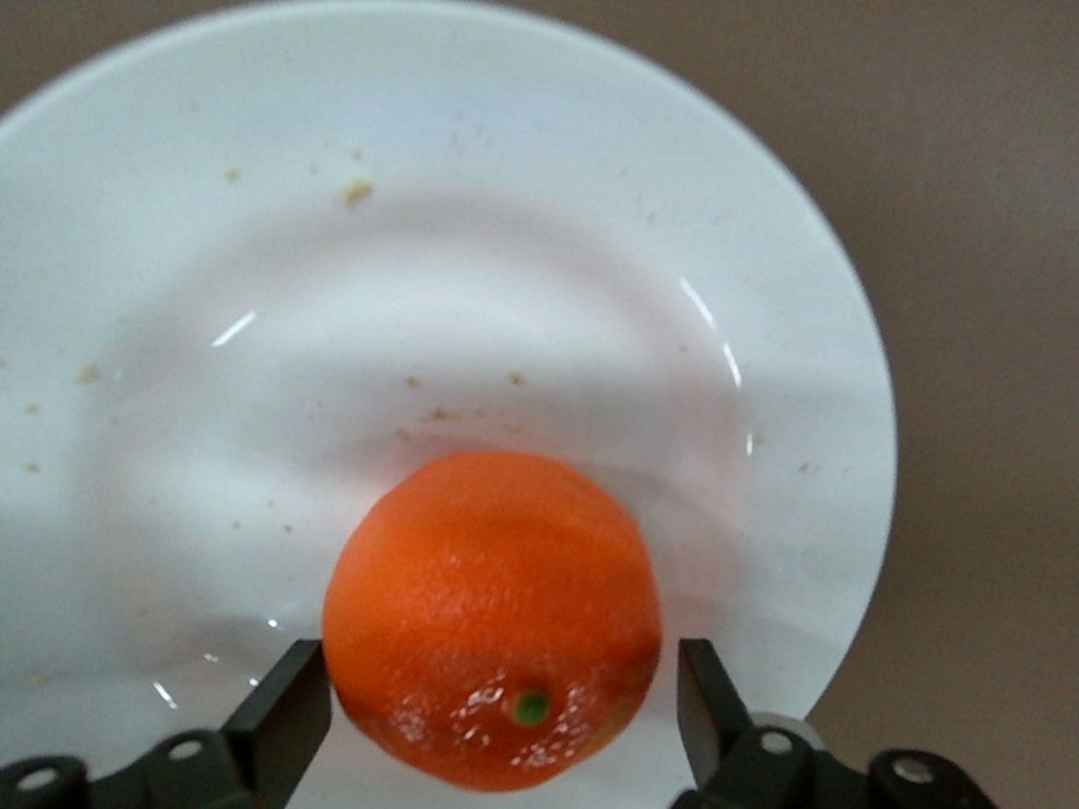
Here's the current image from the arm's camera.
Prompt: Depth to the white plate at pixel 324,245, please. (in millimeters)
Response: Roughly 135 mm.

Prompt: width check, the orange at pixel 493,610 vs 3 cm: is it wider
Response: yes

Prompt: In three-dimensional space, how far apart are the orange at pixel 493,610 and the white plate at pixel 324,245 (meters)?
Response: Roughly 0.081 m in a straight line.

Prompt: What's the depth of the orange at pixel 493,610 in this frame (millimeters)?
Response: Approximately 121 mm.

